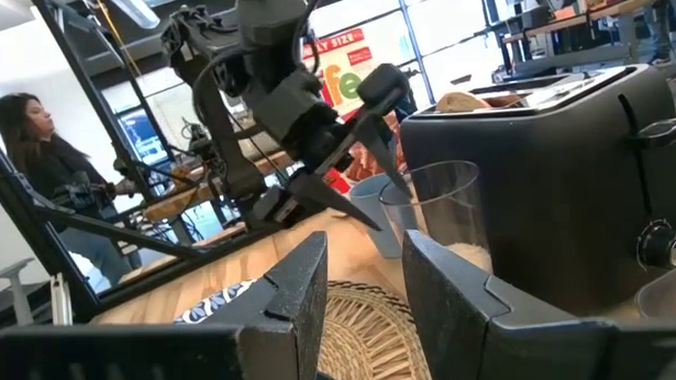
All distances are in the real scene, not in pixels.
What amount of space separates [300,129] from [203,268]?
0.513m

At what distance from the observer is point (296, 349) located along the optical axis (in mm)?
61

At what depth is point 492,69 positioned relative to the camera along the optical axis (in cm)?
405.5

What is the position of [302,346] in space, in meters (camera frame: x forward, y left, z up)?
(0.066, 0.007, -0.029)

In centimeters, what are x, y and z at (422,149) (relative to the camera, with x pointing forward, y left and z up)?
(36.8, -8.7, 4.1)

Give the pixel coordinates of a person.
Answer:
[39, 158]

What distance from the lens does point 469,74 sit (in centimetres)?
410.2

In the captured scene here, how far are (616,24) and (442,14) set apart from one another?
5.335 feet

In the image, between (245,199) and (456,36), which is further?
(456,36)

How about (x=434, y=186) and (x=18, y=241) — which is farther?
(x=18, y=241)

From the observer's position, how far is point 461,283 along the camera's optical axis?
0.245 ft

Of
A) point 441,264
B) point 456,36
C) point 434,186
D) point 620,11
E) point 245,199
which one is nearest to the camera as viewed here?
point 441,264

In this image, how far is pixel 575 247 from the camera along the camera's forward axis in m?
0.262

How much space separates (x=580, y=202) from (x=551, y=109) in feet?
0.227

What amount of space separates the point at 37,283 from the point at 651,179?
0.903 m

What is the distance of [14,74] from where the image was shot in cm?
286.3

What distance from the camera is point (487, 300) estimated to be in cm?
6.7

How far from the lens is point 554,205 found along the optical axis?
0.843 feet
